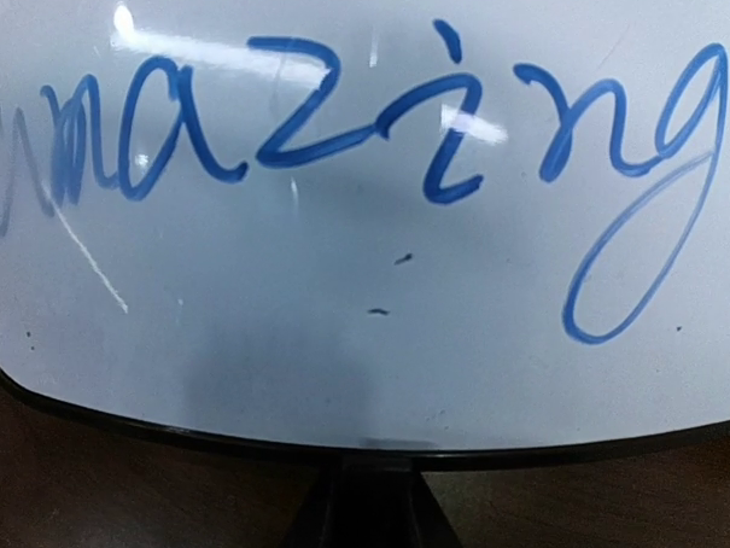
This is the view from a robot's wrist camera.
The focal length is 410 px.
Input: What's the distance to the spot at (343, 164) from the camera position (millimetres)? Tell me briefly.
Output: The spot at (343, 164) has a depth from the camera of 83 millimetres.
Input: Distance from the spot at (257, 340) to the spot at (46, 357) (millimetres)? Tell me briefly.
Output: The estimated distance from the spot at (257, 340) to the spot at (46, 357) is 63 millimetres.
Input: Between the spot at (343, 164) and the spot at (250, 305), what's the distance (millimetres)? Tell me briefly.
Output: A string stretched from the spot at (343, 164) to the spot at (250, 305) would measure 36 millimetres.
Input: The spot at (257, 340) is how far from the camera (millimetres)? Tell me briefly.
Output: Along the camera's viewing axis, the spot at (257, 340) is 87 millimetres out.
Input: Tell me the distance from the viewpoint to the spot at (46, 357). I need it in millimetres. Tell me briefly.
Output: The spot at (46, 357) sits 86 millimetres from the camera.
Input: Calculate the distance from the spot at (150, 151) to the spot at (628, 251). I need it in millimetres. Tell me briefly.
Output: The distance of the spot at (150, 151) from the spot at (628, 251) is about 115 millimetres.
